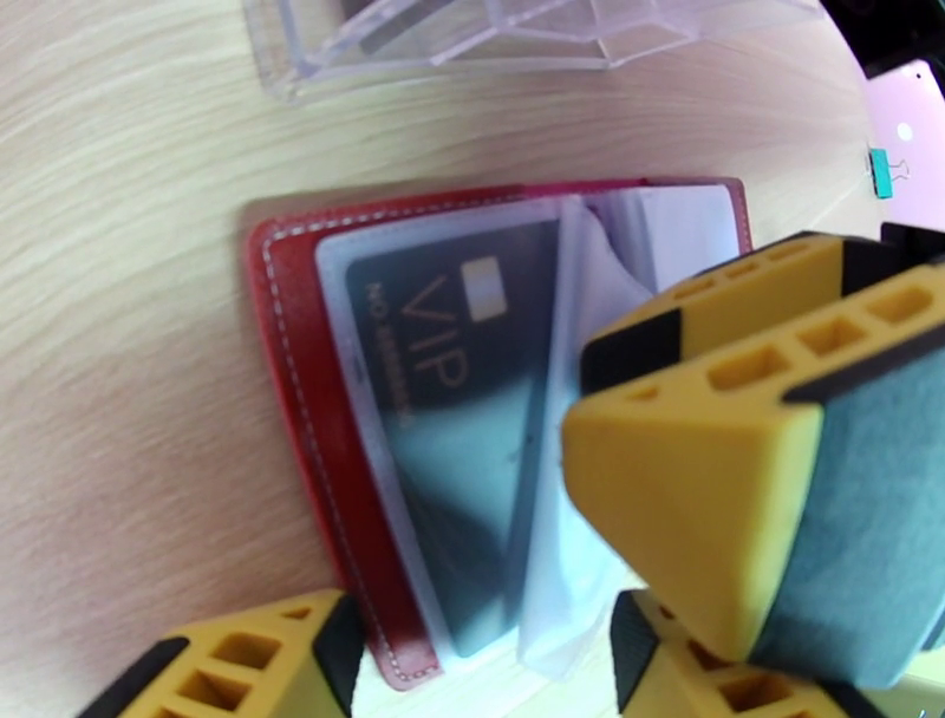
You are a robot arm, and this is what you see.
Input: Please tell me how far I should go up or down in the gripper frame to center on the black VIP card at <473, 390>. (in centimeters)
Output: Up by 3.6 cm
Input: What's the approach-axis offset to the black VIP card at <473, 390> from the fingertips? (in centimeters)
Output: 2.7 cm
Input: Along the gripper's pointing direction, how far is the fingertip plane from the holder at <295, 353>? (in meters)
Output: 0.014 m
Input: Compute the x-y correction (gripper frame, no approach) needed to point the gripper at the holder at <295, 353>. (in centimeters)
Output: Left by 3.2 cm, up by 5.0 cm
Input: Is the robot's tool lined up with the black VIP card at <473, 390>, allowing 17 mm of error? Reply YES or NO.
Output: NO
